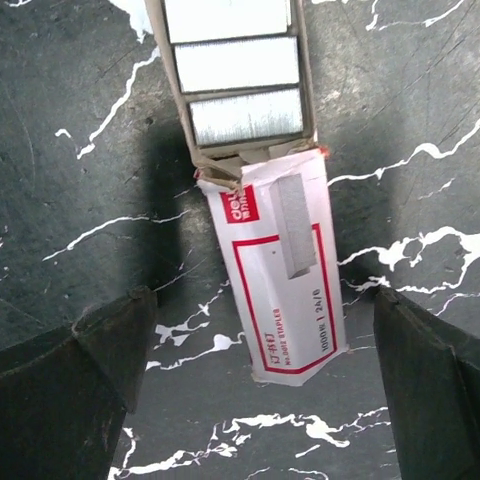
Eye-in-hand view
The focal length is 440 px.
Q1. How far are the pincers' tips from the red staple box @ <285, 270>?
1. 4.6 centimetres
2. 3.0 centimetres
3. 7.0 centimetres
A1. 2. 3.0 centimetres

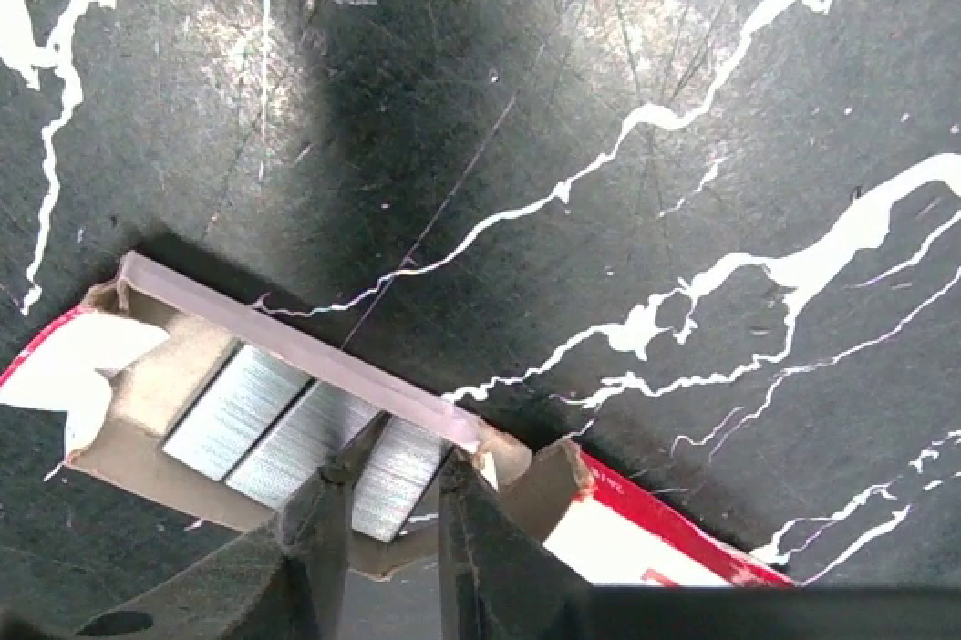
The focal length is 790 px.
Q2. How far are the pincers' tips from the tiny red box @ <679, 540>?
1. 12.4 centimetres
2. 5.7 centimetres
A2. 2. 5.7 centimetres

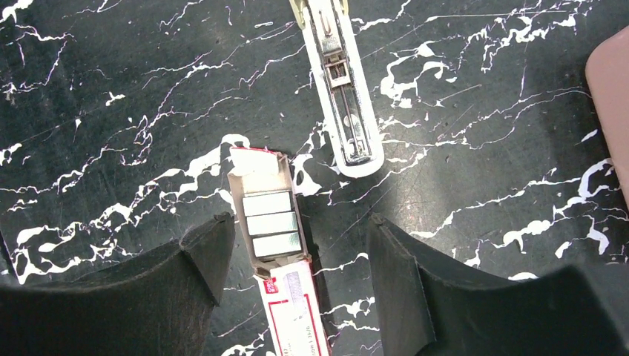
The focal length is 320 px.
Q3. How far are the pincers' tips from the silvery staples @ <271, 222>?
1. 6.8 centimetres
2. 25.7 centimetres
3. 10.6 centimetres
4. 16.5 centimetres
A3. 1. 6.8 centimetres

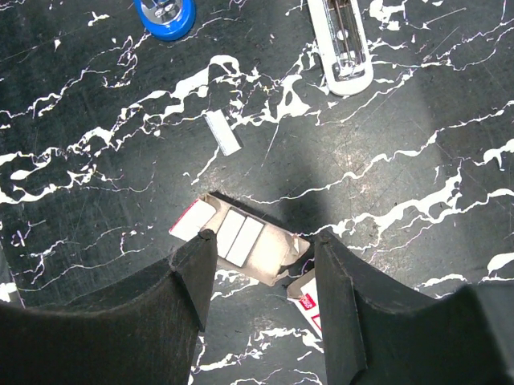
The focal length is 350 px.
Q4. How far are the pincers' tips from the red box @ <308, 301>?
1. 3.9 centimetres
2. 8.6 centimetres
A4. 2. 8.6 centimetres

